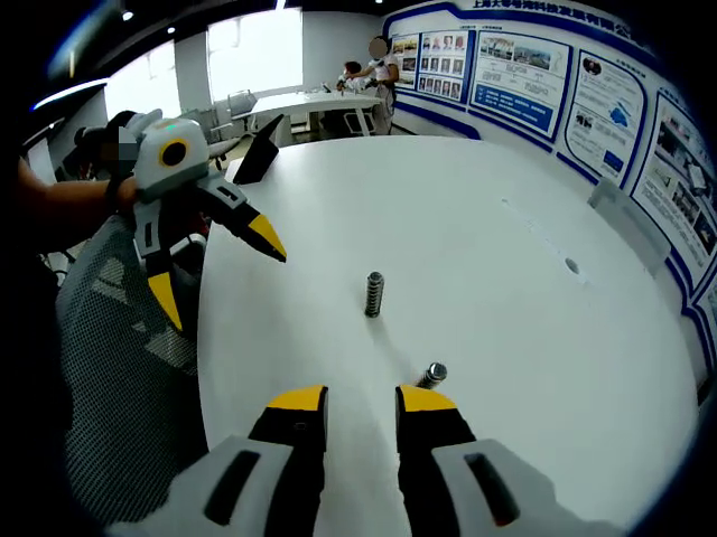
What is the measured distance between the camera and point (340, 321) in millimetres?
242

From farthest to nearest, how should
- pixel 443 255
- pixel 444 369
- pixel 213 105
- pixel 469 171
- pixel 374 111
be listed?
pixel 213 105 > pixel 374 111 > pixel 469 171 > pixel 443 255 > pixel 444 369

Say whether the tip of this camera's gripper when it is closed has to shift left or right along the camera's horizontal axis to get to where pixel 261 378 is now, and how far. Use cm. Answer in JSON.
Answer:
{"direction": "left", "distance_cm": 10.0}

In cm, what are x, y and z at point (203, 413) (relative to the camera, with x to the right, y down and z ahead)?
(-15.5, 13.4, 16.3)

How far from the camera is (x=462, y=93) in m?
2.034

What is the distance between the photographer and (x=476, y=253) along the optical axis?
1.047 feet

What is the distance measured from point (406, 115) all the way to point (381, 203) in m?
3.889

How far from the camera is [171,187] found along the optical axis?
149mm

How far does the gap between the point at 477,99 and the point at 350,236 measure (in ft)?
9.190

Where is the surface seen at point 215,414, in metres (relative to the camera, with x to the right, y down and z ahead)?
(-0.140, 0.132, 0.164)

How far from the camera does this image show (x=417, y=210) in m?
0.384

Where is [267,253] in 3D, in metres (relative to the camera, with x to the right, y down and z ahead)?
(-0.085, -0.020, 0.199)

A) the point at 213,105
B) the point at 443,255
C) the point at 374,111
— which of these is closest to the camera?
the point at 443,255

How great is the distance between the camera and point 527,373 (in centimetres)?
19.7

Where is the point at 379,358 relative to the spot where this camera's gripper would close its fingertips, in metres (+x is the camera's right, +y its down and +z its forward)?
(0.012, 0.017, 0.090)

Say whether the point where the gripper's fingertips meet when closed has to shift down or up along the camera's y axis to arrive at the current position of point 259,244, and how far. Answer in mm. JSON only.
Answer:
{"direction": "up", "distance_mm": 90}

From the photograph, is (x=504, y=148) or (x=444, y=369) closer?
(x=444, y=369)

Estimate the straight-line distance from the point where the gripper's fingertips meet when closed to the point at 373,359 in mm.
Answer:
91

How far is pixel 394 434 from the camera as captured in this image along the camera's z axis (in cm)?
16.7

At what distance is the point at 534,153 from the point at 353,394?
8.120 feet

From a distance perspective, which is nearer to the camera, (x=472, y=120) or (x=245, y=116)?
(x=472, y=120)

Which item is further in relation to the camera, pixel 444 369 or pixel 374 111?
pixel 374 111

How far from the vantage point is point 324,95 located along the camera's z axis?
77.95 inches

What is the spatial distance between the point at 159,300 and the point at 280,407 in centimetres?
12.8

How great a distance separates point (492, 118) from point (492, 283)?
102.81 inches

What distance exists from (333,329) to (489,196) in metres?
0.441

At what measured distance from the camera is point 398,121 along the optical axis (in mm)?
3506
